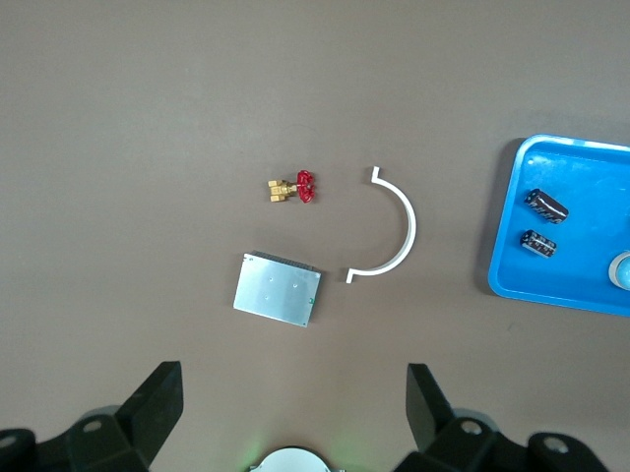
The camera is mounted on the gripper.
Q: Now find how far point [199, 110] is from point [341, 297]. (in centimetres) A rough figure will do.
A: roughly 40 cm
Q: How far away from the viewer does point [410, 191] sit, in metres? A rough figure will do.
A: Point [410, 191] sits about 0.63 m away.
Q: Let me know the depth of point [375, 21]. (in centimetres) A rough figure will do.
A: 59 cm, roughly.
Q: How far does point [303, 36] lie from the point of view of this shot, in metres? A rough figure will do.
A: The depth is 0.60 m.
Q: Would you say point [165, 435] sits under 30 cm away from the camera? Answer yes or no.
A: Yes.
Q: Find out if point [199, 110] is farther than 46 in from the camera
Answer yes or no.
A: No.
